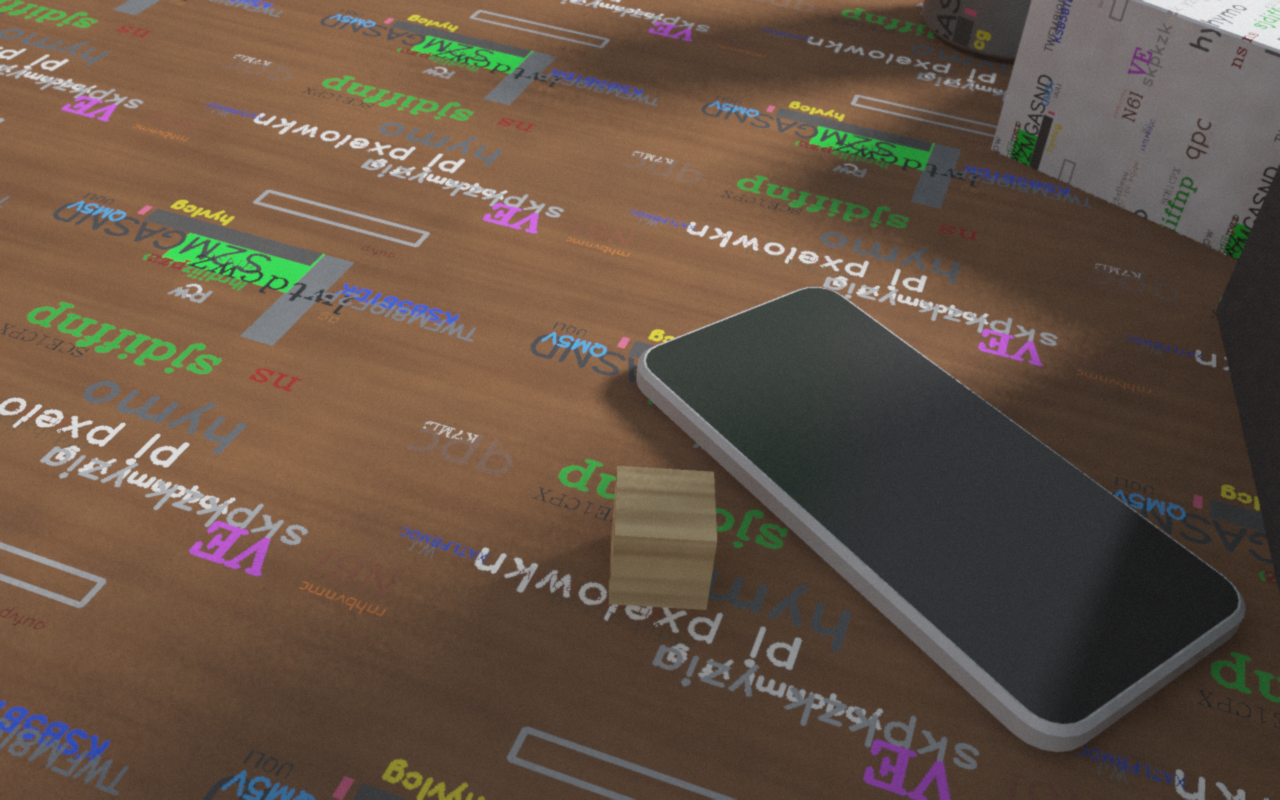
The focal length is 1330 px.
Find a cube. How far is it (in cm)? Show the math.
Pixel: (662, 538)
Endpoints: (660, 606), (668, 469)
Size in pixels = √((668 - 660)² + (606 - 469)²) = 137 px
Actual size ≈ 3.0 cm
Distance = focal length × actual size / size in pixels = 1330 × 3.0 / 137 = 29.1 cm
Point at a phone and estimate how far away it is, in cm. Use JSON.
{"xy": [946, 514], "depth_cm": 31.3}
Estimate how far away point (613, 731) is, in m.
0.268
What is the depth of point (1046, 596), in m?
0.295
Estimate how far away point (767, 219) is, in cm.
42.4
